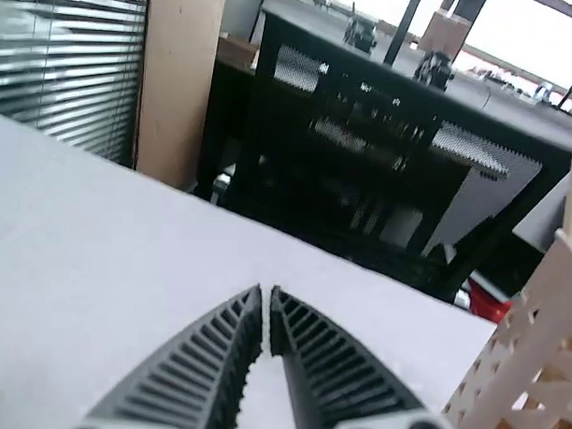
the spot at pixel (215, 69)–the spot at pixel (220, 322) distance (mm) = 1278
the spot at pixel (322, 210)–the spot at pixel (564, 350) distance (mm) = 493
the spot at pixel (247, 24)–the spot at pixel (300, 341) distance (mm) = 1731
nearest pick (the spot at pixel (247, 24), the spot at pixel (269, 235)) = spot at pixel (269, 235)
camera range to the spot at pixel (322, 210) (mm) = 655
